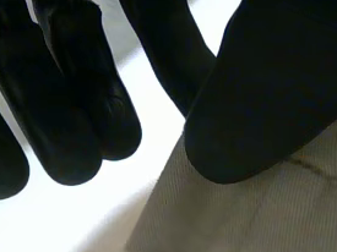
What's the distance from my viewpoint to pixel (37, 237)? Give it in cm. 40.2 centimetres
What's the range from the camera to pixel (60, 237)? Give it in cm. 38.0 centimetres
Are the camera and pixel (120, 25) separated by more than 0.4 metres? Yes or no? Yes
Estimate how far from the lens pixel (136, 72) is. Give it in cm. 63.7 centimetres
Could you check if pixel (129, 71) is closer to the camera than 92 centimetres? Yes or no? Yes
